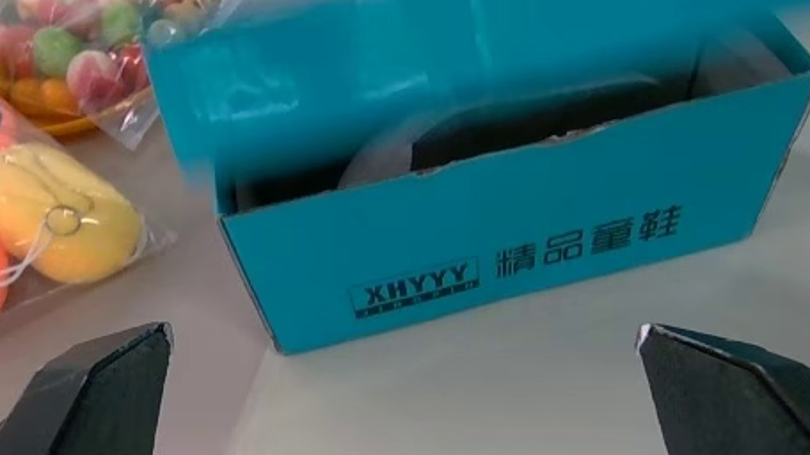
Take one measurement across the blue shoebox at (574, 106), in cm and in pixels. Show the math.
Real size ≈ 20.5 cm
Edges: (217, 198), (804, 48)
Apparent size = sqrt((804 - 217)^2 + (198 - 48)^2) = 606 px
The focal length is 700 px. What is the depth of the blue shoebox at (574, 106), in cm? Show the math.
Distance from the camera = focal length * real size / apparent size = 700 * 20.5 / 606 = 23.7 cm
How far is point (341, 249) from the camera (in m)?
0.246
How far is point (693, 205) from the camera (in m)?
0.261
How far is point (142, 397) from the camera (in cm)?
9.1
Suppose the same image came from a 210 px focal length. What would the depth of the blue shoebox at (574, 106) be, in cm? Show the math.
Distance from the camera = focal length * real size / apparent size = 210 * 20.5 / 606 = 7.1 cm
